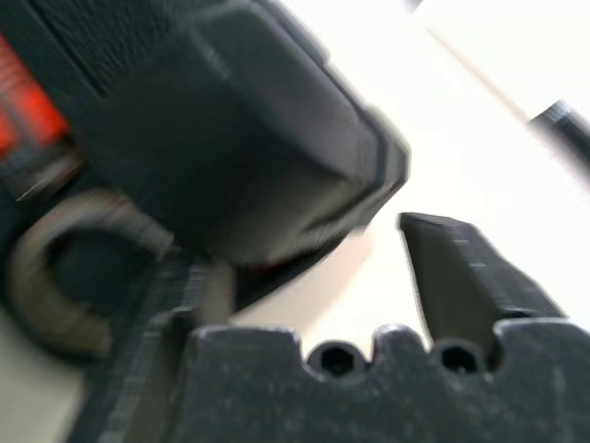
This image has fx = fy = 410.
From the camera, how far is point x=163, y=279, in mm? 72mm
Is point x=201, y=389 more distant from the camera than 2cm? yep
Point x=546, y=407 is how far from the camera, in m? 0.051m
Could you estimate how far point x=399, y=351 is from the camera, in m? 0.059m
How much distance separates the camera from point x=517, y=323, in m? 0.064m
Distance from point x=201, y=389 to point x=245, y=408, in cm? 0.7cm
